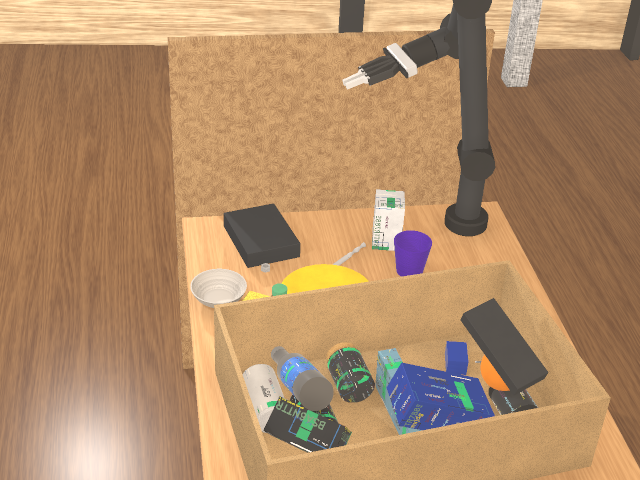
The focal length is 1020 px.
Let me know whether the cup at pixel (411, 252) is farther from the camera than 3 metres. (yes/no)
Answer:
no
The block at pixel (456, 357) is how far from the camera?
Answer:
about 2.00 metres
How far back from the lens is the box at pixel (387, 218)?
Answer:
about 2.29 metres
How far is the block at pixel (456, 357) to the can at pixel (262, 391)?
Answer:
about 0.40 metres
In this image, is point (589, 426) over 0.94 metres away from the camera? (yes/no)
Answer:
yes
In this picture, how far from the camera is point (439, 445)?
Answer:
about 1.67 metres
How far into the scene is the can at pixel (262, 391), counting from the camera?
Answer:
about 1.85 metres
